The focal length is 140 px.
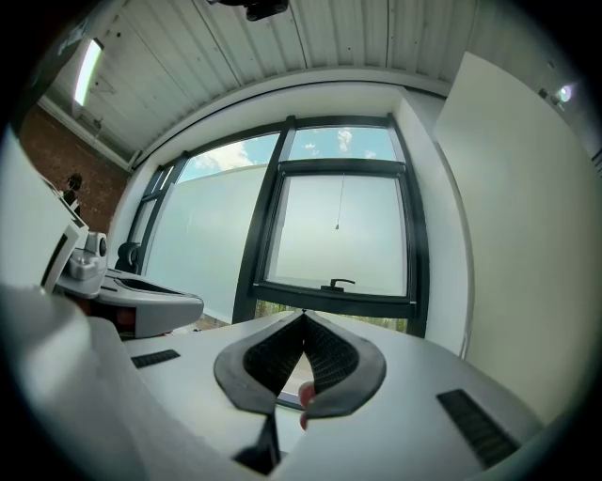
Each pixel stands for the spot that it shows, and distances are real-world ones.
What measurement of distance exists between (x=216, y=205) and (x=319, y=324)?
128.6cm

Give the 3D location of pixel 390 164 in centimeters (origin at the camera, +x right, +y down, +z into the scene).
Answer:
(55.1, -48.8, 75.3)

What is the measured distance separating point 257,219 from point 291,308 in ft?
1.782

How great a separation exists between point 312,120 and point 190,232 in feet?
5.064

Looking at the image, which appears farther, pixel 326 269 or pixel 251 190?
pixel 251 190

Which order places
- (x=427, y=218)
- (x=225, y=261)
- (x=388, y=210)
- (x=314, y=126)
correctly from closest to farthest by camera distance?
(x=427, y=218) → (x=388, y=210) → (x=225, y=261) → (x=314, y=126)

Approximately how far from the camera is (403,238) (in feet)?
2.272

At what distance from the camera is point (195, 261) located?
0.975m

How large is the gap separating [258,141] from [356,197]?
3.783 feet

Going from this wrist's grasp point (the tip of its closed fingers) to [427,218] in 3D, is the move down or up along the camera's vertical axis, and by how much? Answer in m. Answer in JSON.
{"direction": "up", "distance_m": 0.172}

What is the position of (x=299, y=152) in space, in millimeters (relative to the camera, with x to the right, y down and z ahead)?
(-37, -736, 1058)

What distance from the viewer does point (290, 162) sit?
90.5cm

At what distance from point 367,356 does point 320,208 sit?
34.12 inches

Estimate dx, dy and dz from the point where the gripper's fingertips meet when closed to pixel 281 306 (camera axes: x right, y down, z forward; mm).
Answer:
(-120, 318, 650)

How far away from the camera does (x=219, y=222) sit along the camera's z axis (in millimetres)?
1007

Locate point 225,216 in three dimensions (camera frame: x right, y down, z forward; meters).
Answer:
(-0.611, -0.194, 1.008)

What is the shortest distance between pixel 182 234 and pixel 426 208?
1.855 m

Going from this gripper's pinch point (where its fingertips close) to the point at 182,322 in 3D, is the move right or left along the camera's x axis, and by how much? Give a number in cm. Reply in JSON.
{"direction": "left", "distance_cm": 11.2}

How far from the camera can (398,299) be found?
1.890 feet

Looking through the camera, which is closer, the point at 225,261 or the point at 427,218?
the point at 427,218

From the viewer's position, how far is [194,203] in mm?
1166

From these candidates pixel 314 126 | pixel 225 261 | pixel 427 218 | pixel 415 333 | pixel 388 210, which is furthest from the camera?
pixel 314 126

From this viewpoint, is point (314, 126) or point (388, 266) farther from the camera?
point (314, 126)

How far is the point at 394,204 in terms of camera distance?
78.4cm

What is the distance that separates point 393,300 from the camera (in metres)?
0.580

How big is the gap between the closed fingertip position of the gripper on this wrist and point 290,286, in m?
0.632

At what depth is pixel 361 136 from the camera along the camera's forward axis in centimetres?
100.1
